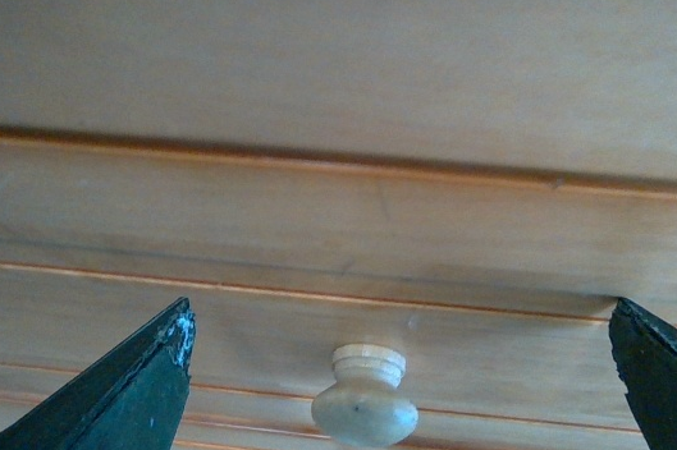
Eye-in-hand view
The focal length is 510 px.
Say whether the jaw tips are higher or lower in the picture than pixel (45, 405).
higher
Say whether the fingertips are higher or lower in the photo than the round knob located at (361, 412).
higher
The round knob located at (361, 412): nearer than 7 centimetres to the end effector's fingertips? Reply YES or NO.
YES
